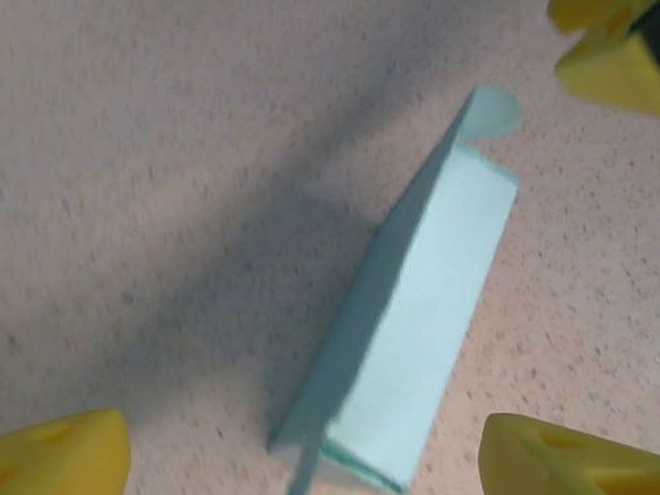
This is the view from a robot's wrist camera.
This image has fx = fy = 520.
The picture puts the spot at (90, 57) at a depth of 13.9 inches.
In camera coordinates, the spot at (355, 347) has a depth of 8.5 inches.
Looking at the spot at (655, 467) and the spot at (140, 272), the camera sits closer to the spot at (655, 467).
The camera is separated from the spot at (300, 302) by 12.1 inches.
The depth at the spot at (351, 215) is 13.4 inches.
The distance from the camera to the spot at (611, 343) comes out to 13.2 inches.
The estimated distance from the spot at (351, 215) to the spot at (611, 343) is 7.3 inches.
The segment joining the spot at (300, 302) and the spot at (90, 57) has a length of 9.1 inches.
